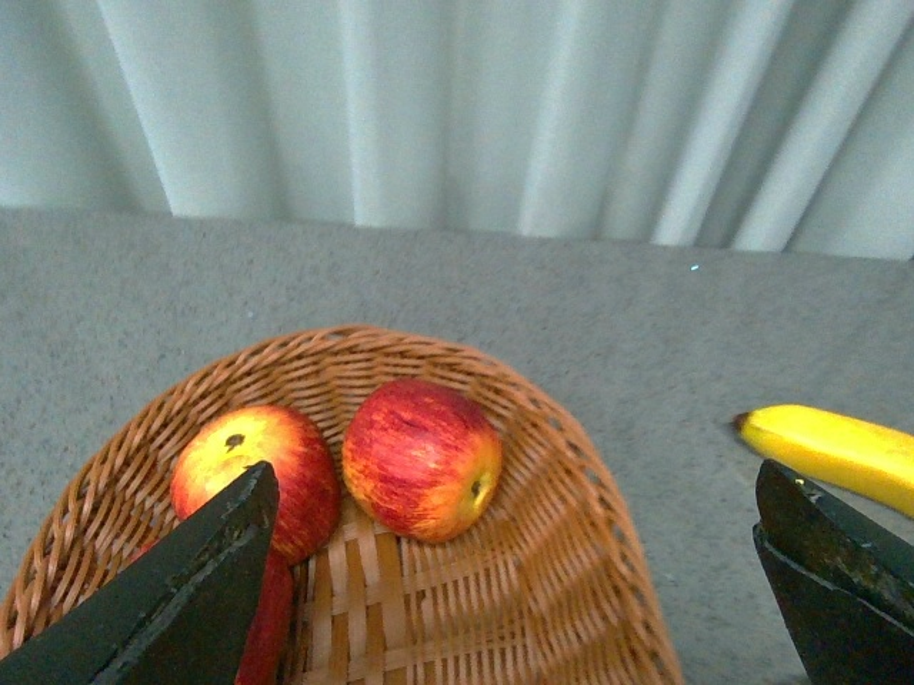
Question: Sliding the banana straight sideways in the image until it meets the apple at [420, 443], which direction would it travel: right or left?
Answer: left

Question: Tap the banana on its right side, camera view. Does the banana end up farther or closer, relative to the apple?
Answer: closer

